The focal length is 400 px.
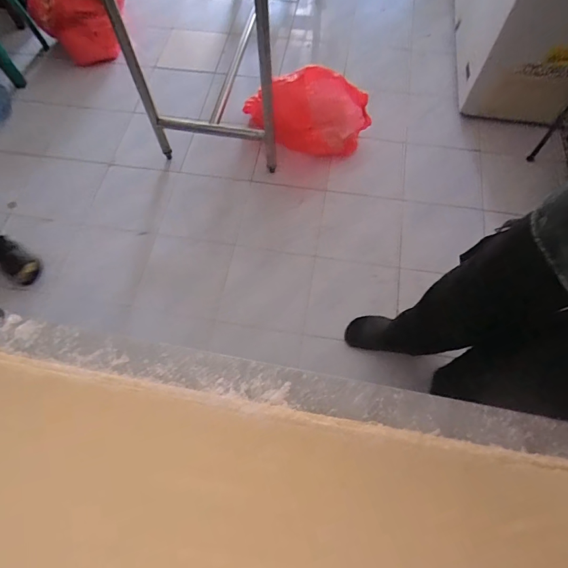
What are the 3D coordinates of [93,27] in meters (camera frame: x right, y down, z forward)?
(-0.858, -1.159, 1.797)

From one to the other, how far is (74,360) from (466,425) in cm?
48.0

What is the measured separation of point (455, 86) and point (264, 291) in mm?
1350

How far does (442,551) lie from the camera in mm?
399

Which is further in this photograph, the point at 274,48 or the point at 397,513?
the point at 274,48

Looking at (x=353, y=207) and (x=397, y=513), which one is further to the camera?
(x=353, y=207)

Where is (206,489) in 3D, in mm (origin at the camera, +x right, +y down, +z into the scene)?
(-82, 217, 421)

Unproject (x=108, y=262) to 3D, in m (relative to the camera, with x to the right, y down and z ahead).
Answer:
(-0.648, -0.081, 1.474)

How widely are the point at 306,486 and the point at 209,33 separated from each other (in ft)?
7.308

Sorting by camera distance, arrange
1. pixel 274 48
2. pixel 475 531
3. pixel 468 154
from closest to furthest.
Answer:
1. pixel 475 531
2. pixel 468 154
3. pixel 274 48

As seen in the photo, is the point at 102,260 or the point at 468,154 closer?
the point at 102,260

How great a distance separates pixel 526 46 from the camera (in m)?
1.427

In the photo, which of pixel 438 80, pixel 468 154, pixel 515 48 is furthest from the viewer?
pixel 438 80

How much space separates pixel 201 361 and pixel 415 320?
904 millimetres

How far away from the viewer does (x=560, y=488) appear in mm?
405

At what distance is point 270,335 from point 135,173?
926 millimetres

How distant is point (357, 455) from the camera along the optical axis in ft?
1.419

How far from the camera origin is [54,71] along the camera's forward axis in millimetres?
1934

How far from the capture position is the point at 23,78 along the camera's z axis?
1870mm

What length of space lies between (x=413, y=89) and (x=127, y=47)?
129.4 centimetres

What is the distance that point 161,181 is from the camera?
1626 millimetres

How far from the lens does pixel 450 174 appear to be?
1630 millimetres

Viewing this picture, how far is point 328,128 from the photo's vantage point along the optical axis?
5.284ft
